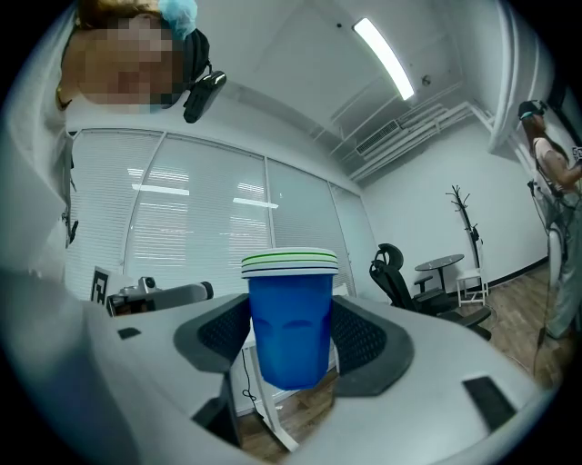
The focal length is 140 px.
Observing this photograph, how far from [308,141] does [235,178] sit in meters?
1.816

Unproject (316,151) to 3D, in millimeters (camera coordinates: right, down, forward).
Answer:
(448, -1399, 2353)

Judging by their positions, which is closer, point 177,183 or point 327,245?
point 177,183

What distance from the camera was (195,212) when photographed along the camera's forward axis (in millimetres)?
898

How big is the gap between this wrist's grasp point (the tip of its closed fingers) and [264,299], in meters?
0.035

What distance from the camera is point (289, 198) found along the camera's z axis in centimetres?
151.0

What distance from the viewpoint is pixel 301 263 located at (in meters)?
0.073

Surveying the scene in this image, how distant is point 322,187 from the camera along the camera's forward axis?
2006 mm

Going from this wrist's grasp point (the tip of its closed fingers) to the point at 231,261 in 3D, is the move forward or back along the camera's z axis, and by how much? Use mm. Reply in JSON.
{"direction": "forward", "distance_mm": 835}

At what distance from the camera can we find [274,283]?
0.240 feet

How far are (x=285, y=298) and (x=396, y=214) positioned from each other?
302.6 cm

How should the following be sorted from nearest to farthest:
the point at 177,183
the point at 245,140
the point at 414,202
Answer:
the point at 177,183 < the point at 245,140 < the point at 414,202

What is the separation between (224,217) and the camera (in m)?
1.023

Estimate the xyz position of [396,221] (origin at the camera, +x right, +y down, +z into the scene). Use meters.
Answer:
(2.004, -0.095, 2.297)

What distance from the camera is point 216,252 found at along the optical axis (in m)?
0.903

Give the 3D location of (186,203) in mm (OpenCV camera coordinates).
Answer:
(-800, -168, 877)

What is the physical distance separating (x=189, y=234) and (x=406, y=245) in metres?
3.093

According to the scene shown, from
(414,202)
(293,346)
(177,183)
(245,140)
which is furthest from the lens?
(414,202)

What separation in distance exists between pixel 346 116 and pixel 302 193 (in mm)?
1824

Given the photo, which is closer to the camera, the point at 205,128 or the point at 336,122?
the point at 205,128

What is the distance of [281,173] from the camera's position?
1588 millimetres

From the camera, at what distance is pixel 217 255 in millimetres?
898

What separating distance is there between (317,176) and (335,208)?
0.555 meters

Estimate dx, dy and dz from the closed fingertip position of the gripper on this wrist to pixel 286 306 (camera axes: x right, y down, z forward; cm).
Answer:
(0.4, -0.8, -3.6)

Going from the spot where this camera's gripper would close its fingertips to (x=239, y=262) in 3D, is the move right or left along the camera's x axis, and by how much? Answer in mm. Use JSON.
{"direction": "left", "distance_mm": 393}

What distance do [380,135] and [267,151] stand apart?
2009 mm
